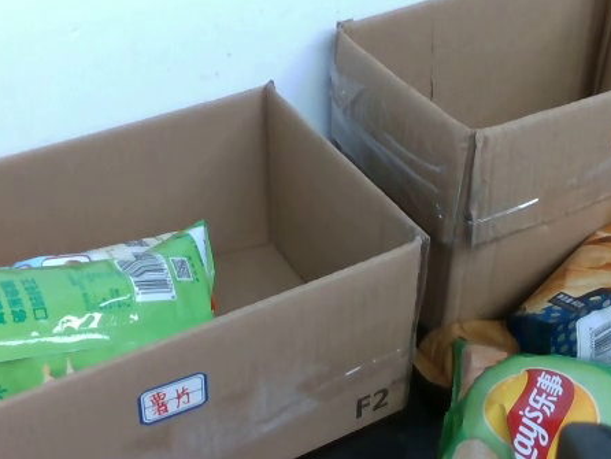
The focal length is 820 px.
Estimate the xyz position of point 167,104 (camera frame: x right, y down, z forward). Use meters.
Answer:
(-0.098, -0.088, 0.593)

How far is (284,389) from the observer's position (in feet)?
1.583

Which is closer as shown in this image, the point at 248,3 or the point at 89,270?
the point at 89,270

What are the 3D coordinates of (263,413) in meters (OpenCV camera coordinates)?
(-0.025, 0.109, 0.485)

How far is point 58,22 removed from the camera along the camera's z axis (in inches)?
20.74

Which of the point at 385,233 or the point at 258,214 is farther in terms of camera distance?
the point at 258,214

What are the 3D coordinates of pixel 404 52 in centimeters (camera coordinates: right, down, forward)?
(7.6, -13.6, 64.8)

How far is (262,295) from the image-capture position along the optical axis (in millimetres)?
643

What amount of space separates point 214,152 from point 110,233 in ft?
0.317

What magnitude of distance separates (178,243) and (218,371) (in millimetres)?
94

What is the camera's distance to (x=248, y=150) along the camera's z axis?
627 millimetres

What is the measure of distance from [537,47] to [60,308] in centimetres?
47.0

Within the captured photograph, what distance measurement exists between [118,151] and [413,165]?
0.663 feet

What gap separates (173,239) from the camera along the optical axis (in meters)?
0.503

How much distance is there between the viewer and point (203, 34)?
1.896ft

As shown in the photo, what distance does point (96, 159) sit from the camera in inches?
22.40

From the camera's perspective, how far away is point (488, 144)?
502 mm

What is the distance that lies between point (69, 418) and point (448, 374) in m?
0.282

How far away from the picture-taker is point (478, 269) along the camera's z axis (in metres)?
0.570

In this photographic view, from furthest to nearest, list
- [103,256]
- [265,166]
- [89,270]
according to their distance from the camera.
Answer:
[265,166]
[103,256]
[89,270]

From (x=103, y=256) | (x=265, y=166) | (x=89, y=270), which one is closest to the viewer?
(x=89, y=270)

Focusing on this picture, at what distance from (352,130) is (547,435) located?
0.262m
